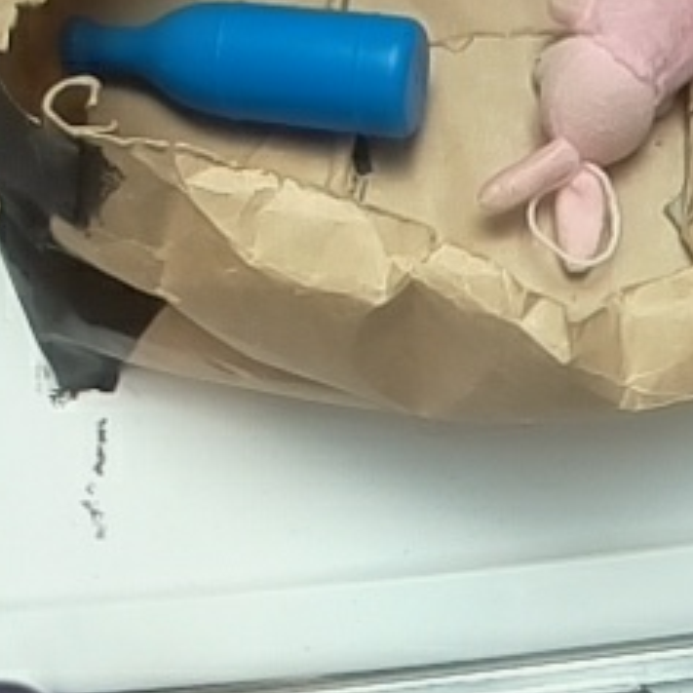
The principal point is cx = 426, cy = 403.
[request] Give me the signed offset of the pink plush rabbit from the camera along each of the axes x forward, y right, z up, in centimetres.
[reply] 26.2, 5.1, 9.2
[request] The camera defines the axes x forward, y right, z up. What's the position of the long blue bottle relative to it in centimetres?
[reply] 26.9, -5.0, 9.5
